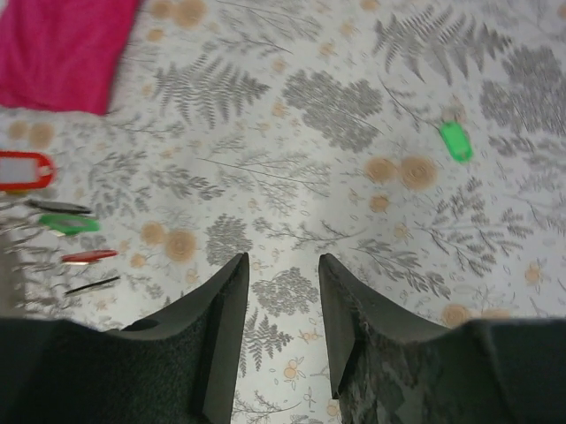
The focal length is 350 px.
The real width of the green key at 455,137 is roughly 2.5 cm.
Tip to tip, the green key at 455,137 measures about 4.8 cm.
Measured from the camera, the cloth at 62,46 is 46.4 cm away.
